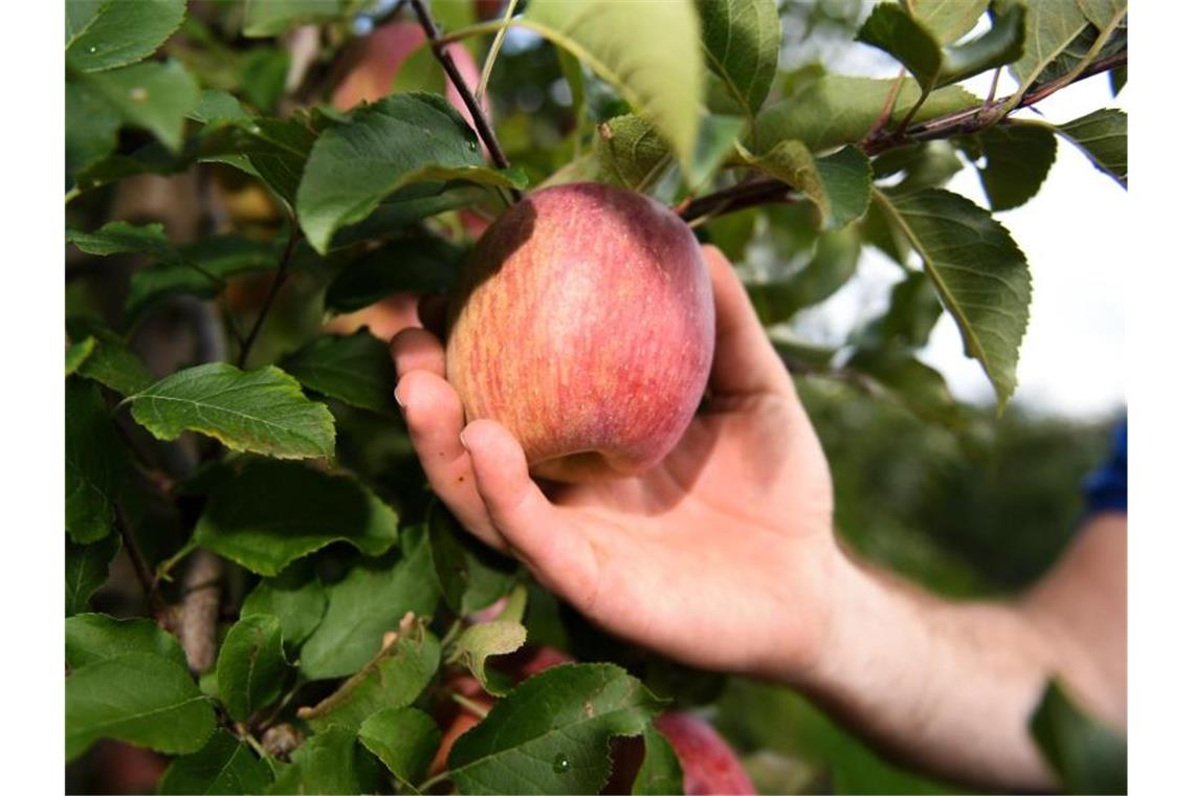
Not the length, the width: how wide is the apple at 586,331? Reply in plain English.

Something like 77 millimeters.

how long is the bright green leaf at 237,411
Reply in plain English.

55 millimeters, roughly.

